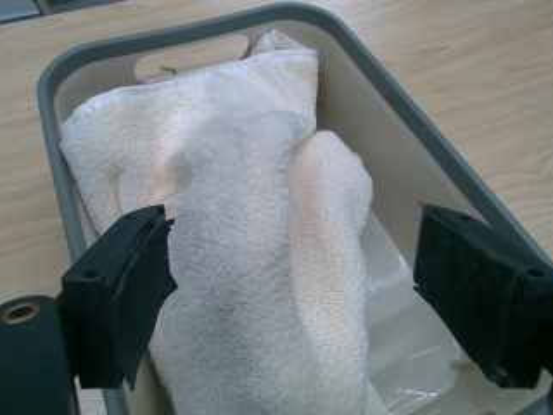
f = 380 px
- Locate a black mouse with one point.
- black mouse not visible
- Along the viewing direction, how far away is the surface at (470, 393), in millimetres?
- about 224 mm
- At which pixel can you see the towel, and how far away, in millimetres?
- (249, 260), 134 mm
